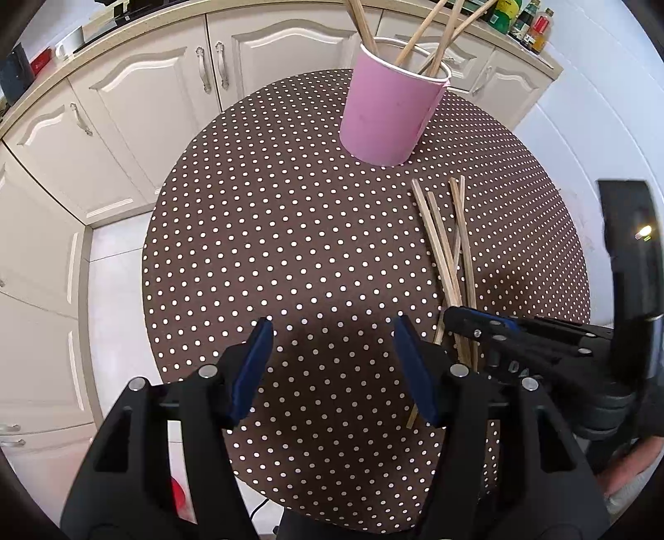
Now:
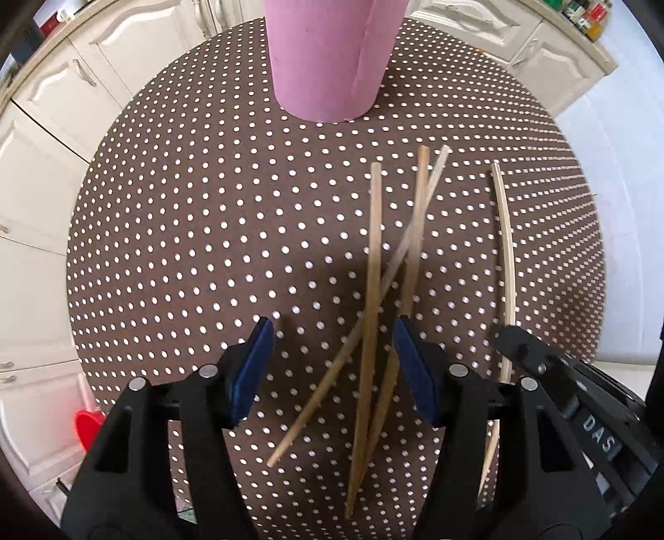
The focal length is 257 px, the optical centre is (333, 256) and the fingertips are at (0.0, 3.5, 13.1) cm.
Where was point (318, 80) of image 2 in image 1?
[395, 137]
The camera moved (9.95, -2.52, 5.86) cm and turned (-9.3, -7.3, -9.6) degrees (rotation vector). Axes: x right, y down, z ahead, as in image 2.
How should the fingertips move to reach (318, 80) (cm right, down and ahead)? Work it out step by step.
Match in image 1: (395, 137)
Lens distortion: too large to triangulate
Depth: about 12.0 cm
Right of the camera: about -0.9 cm
Down from the camera: about -9.9 cm
From the fingertips = (right, down, depth) - fingertips = (-0.9, -9.9, 12.0) - (0.0, 3.5, 13.1) = (-0.9, -13.4, -1.1) cm
Would closing now pinch that exact spot? no
